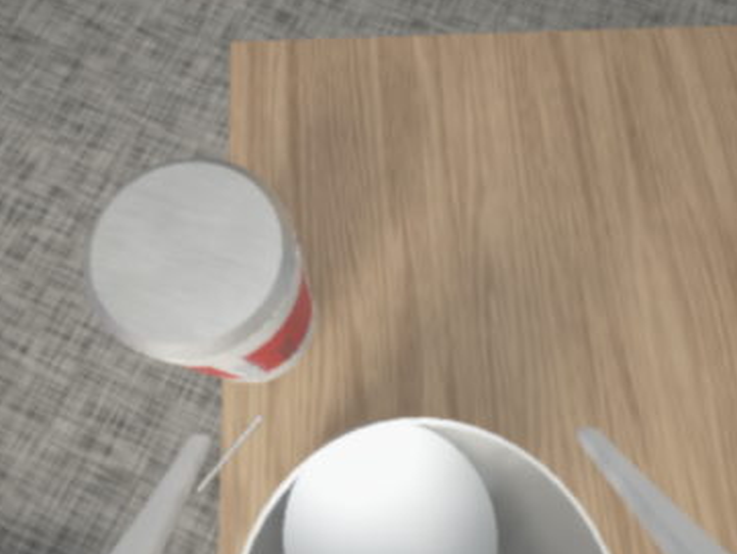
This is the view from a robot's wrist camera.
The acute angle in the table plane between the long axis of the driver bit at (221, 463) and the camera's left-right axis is 51°.
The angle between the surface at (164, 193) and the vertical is 90°.
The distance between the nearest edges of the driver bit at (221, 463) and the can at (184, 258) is 16 millimetres.
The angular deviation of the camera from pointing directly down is 15°.
